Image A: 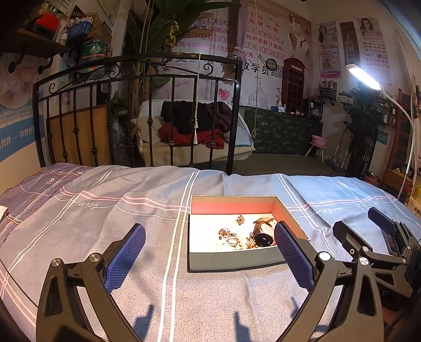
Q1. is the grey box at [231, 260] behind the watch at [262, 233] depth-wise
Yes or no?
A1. No.

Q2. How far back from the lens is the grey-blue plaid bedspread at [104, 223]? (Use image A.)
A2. 26.2 centimetres.

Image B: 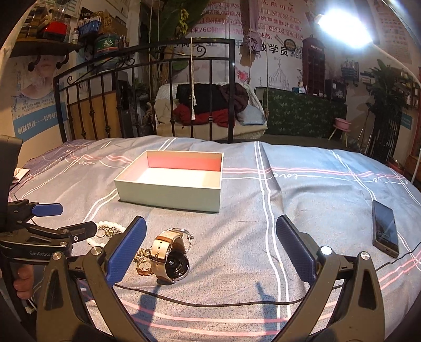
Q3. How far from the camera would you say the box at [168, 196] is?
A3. 26.1 centimetres.

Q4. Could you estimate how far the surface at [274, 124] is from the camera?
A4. 226.0 centimetres.

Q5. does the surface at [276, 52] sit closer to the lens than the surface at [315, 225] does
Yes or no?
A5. No.

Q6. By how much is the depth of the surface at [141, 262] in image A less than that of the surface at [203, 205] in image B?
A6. 5.6 centimetres.

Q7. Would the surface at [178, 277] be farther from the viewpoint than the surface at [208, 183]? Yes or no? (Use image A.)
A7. No.

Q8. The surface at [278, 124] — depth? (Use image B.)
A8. 225.9 centimetres.

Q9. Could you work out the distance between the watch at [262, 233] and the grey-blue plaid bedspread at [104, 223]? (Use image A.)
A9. 31.4 centimetres.

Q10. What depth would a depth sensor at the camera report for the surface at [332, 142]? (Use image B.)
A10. 216.1 centimetres.

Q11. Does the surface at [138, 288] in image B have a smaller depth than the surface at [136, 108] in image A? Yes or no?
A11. Yes.

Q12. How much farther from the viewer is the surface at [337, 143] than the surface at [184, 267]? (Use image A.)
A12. 209.1 centimetres.

